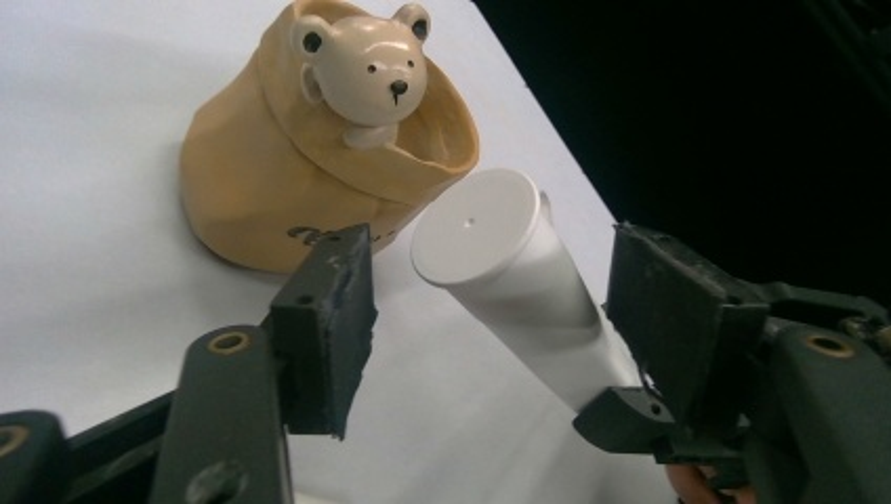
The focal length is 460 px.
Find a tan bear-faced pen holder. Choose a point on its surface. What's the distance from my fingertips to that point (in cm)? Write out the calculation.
Where the fingertips would meet: at (486, 277), depth ≈ 11.2 cm
Tan bear-faced pen holder: at (282, 181), depth ≈ 13.4 cm
Forward = object depth - fingertip depth = 13.4 - 11.2 = 2.2 cm
Right of the fingertips ≈ -5.8 cm
Down from the fingertips ≈ -2.7 cm
Straight-line distance = √(forward² + right² + down²) = √(2.2² + (-5.8)² + (-2.7)²) = 6.8 cm
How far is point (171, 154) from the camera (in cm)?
16.7
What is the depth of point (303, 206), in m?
0.14
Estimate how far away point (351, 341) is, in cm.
8.5
